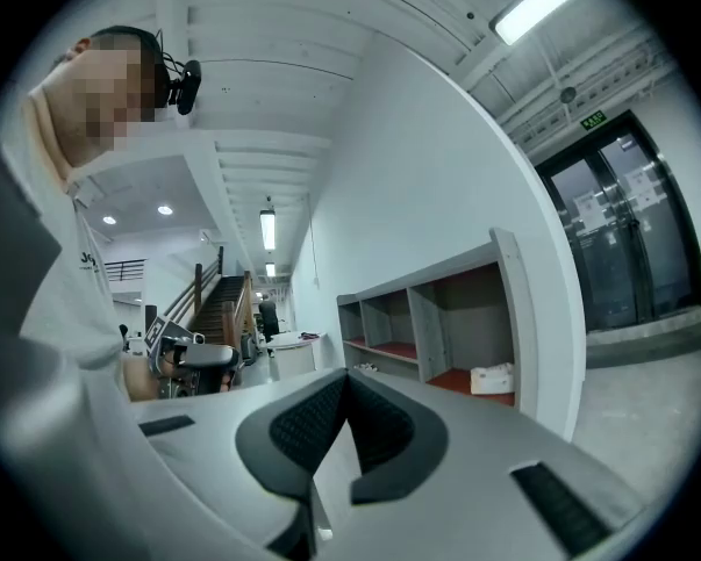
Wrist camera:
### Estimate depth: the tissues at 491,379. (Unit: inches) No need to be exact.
That's 11in.

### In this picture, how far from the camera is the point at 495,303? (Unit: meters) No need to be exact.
That's 0.35m.

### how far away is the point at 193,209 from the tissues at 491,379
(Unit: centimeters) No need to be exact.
Just about 728cm.

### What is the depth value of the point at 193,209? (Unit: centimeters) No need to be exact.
I'd say 435cm.

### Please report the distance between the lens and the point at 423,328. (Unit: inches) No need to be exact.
Roughly 18in.

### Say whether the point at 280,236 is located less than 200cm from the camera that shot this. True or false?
false

